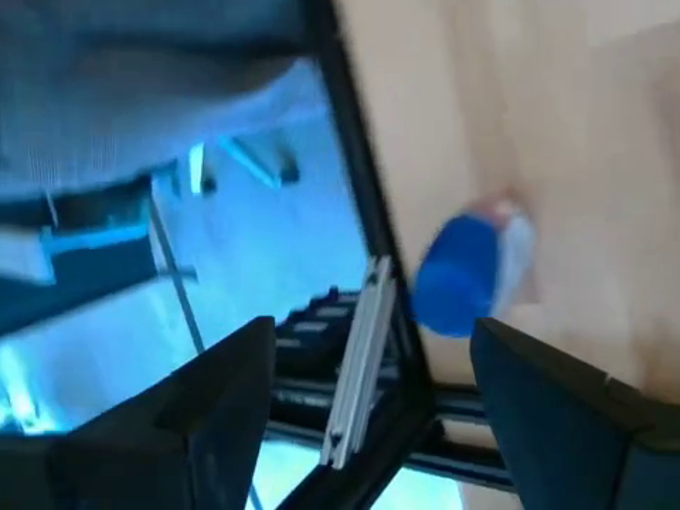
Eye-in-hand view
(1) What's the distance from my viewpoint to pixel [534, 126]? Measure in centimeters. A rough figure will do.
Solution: 26
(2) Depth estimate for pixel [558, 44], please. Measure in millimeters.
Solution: 241
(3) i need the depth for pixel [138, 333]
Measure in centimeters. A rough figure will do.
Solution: 237
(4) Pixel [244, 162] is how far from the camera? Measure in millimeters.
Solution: 1341
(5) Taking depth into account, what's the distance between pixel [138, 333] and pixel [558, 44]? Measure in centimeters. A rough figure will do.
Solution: 248
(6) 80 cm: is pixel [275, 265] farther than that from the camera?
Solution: yep
